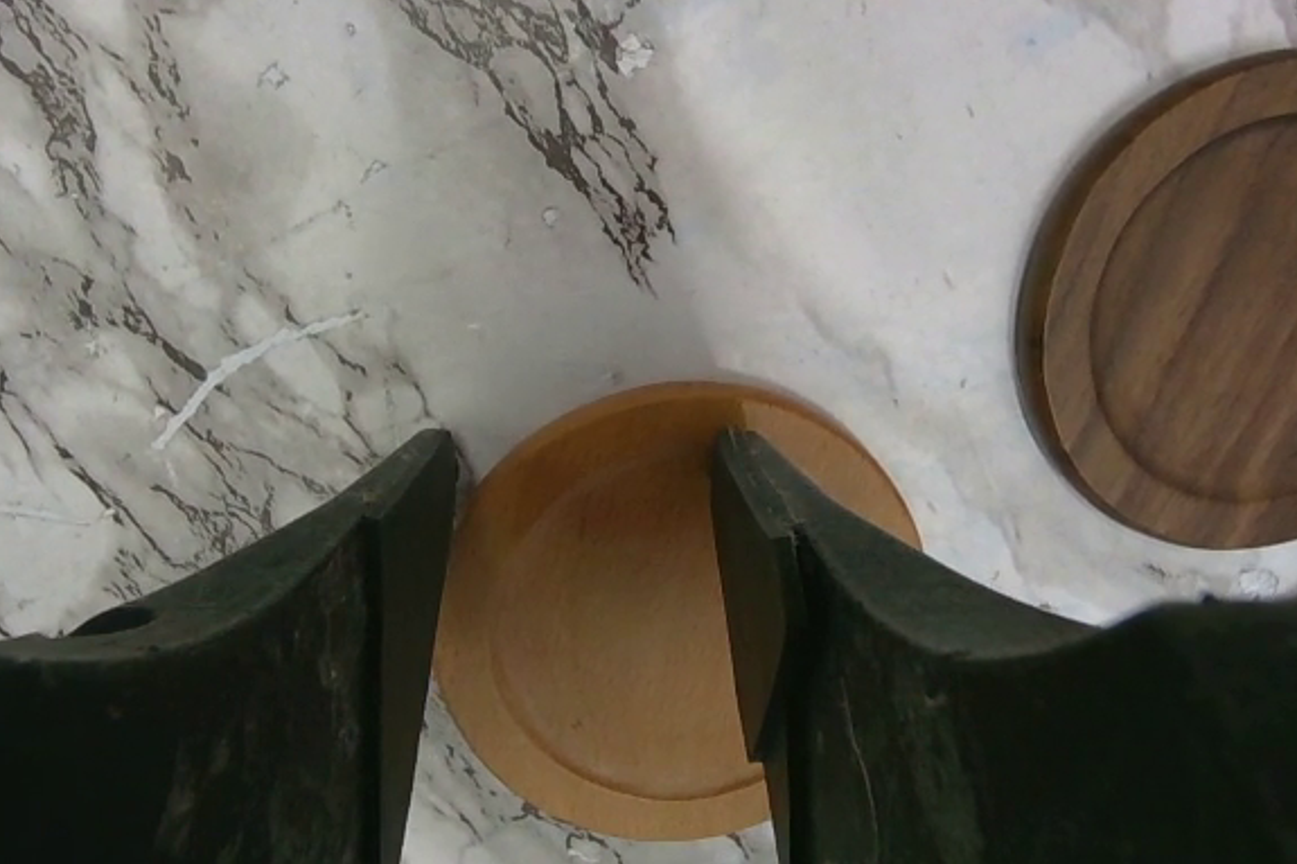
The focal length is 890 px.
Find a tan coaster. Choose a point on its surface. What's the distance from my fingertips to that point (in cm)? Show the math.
Where the fingertips would meet: pixel (581, 445), depth ≈ 14.9 cm
Tan coaster: pixel (641, 626), depth ≈ 15.9 cm
Ahead = object depth - fingertip depth = 15.9 - 14.9 = 1.0 cm
Right of the fingertips ≈ 1.0 cm
Down from the fingertips ≈ 3.4 cm
Total distance = sqrt(ahead^2 + right^2 + down^2) = sqrt(1.0^2 + 1.0^2 + 3.4^2) = 3.7 cm
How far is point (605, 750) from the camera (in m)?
0.164
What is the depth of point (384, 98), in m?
0.141
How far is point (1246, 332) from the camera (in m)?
0.156
